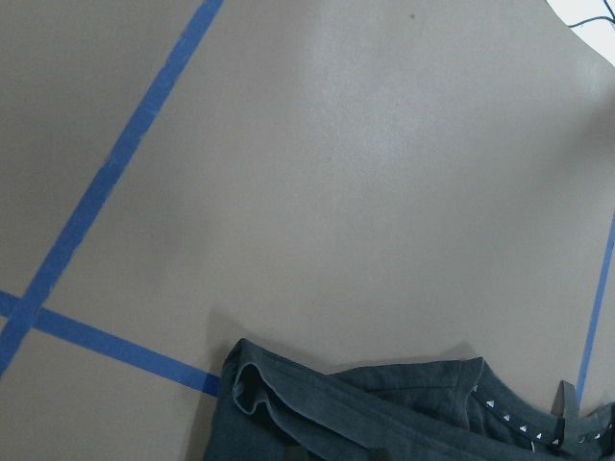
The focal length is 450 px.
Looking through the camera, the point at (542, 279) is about 0.368m away.
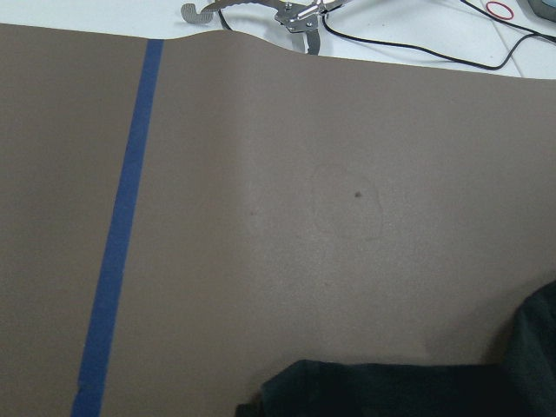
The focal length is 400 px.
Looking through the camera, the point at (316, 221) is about 0.209m away.
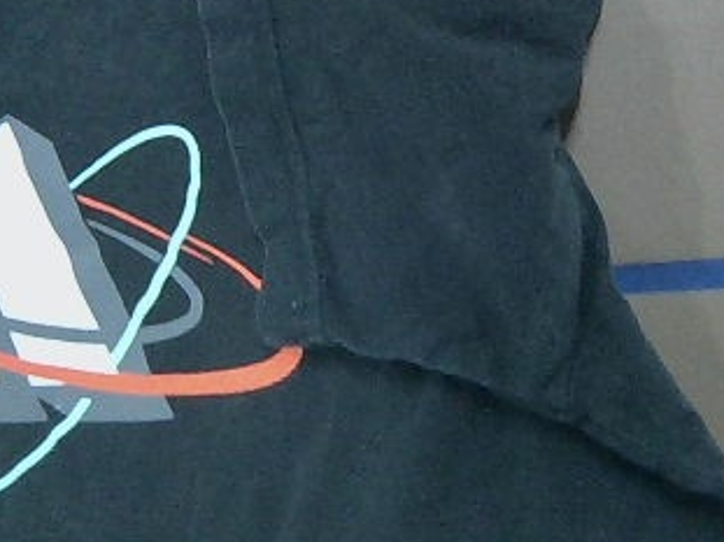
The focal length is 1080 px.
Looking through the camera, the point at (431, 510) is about 0.356m away.
